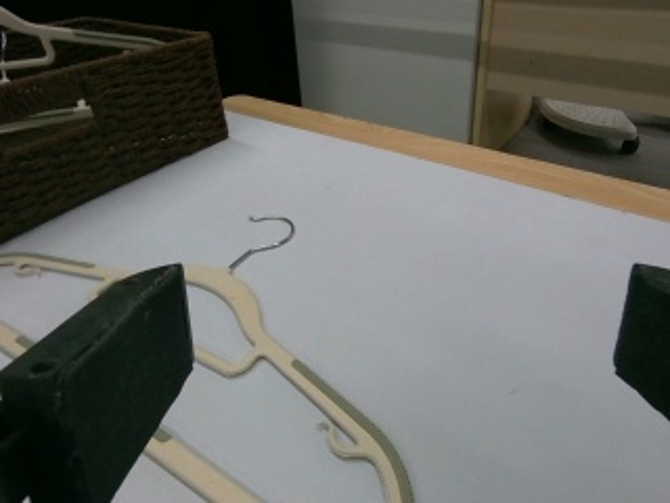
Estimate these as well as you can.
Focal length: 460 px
**Question:** Determine whether the point at (587, 344) is positioned at a distance of less than 20in from the camera. Reply YES or NO.
**Answer:** YES

**Question:** Is the point at (68, 99) more in the foreground than the tabletop at (503, 273)? Reply YES or NO.
**Answer:** NO

